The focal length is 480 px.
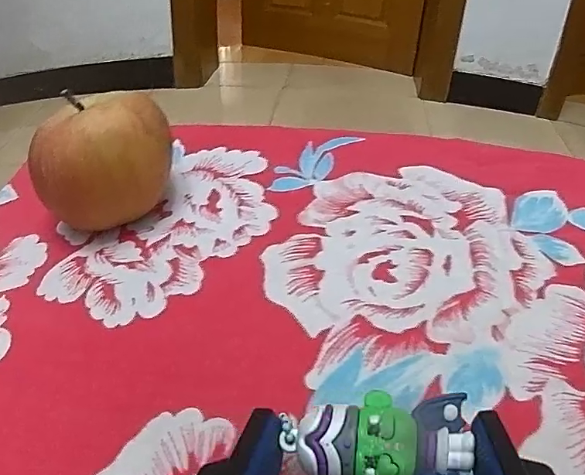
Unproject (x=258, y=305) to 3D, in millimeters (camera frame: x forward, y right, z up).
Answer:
(187, -14, -26)

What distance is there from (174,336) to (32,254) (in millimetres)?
100

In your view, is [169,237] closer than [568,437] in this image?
No

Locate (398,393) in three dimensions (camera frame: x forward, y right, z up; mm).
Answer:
(154, 36, -53)

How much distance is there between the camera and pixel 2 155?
4.687ft

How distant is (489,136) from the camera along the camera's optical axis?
4.675 ft

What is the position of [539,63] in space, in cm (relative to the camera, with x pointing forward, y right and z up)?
(144.6, 83.8, 65.1)

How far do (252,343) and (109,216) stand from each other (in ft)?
0.30

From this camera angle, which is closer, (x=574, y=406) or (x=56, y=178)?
(x=574, y=406)

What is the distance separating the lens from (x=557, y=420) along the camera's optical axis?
14.0cm

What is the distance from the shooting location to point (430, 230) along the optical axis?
0.22 meters

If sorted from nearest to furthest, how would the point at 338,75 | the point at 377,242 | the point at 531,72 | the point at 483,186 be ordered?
the point at 377,242 < the point at 483,186 < the point at 531,72 < the point at 338,75

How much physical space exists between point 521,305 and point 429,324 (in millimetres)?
44

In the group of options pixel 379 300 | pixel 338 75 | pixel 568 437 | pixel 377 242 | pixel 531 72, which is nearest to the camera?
pixel 568 437

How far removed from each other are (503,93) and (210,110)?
1022 millimetres

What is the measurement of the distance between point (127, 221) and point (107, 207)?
17mm

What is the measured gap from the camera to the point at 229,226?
0.22m

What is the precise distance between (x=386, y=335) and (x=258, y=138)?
162 millimetres

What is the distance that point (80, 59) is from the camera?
1.65 m

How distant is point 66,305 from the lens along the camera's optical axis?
0.19 meters

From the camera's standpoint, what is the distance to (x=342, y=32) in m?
1.79

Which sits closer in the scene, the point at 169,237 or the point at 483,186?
the point at 169,237

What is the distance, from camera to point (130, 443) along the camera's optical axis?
5.59 inches
